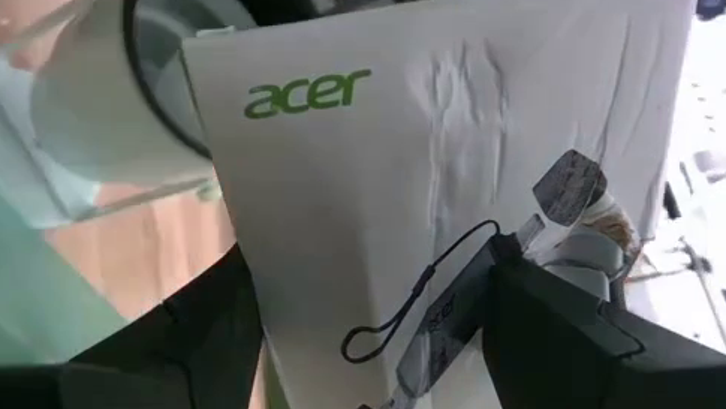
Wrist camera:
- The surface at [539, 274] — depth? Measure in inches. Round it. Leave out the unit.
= 3
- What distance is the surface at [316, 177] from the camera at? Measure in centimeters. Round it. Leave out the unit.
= 8
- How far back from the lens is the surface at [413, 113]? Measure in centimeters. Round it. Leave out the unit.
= 8
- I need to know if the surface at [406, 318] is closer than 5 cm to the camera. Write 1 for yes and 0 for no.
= 0
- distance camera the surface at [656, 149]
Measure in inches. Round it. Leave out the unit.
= 4
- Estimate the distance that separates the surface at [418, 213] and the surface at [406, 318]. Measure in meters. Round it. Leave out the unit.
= 0.02
